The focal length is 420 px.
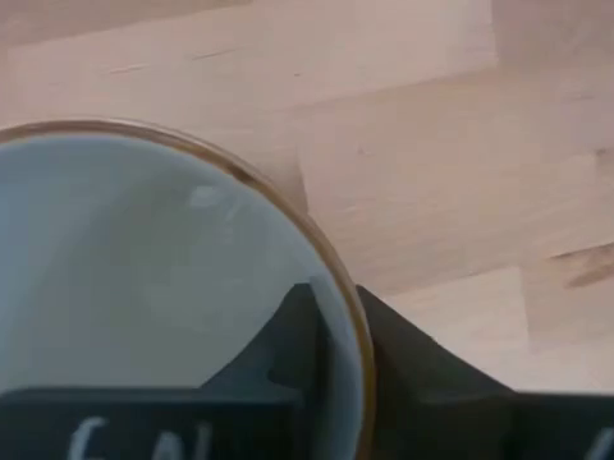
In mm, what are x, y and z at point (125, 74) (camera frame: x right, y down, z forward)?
(-77, -66, 174)

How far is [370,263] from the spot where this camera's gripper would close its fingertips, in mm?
94

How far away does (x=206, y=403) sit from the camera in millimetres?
34

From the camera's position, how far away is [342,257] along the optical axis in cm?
19.8

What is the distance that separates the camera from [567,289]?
21.7 centimetres

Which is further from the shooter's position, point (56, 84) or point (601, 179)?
point (601, 179)

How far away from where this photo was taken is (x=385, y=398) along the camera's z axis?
0.073 meters

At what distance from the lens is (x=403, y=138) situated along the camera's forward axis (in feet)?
0.641

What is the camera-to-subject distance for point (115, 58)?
0.172 metres

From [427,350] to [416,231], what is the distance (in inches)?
5.43

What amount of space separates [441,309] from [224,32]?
0.164 m

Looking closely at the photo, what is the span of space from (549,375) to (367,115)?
0.166 m

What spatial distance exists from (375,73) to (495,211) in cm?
8.9

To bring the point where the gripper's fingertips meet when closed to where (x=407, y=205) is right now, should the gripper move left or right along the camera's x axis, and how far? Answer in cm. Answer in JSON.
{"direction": "right", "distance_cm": 4.1}

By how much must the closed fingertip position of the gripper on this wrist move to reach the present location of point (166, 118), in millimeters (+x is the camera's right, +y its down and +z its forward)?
(-68, -67, 69)

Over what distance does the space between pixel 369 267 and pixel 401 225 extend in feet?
0.083

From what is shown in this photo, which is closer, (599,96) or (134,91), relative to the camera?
(134,91)

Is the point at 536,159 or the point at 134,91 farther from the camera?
the point at 536,159

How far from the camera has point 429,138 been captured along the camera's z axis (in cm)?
19.7

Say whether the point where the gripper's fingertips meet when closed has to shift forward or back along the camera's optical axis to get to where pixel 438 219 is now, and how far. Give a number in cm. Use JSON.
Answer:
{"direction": "forward", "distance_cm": 9.3}

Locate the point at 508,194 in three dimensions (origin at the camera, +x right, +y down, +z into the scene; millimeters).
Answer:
(98, -17, 206)

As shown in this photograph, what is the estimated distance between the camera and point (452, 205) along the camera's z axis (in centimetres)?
20.3

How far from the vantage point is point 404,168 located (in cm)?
19.7

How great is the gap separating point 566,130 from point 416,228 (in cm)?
8.8

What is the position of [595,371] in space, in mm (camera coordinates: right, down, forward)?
(154, 76, 226)
